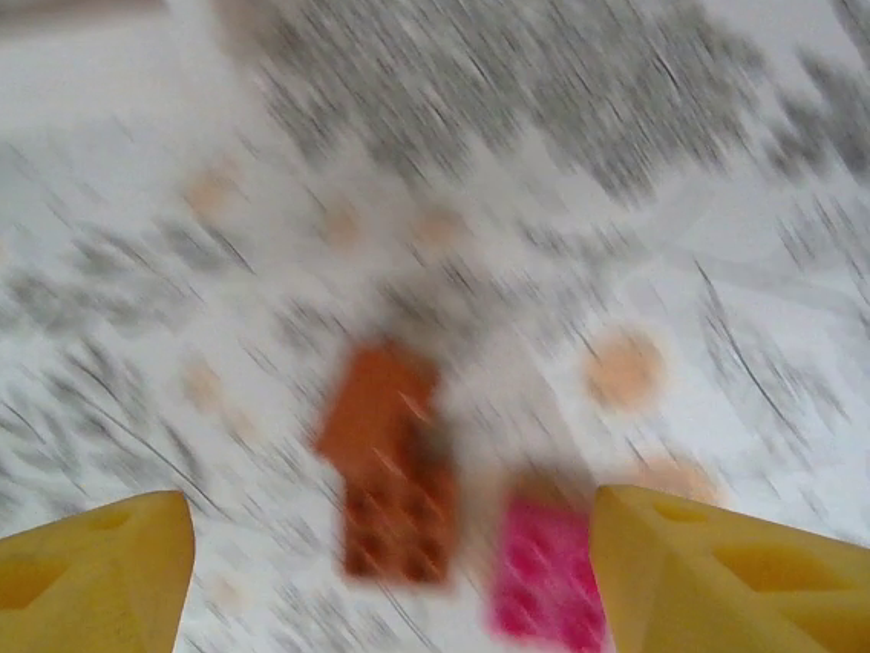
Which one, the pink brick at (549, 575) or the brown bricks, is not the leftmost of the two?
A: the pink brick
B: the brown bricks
A

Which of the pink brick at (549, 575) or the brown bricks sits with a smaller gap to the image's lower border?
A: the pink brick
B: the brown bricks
A

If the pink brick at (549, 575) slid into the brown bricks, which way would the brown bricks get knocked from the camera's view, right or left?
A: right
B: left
B

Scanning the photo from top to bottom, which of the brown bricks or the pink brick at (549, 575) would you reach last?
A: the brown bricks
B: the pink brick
B

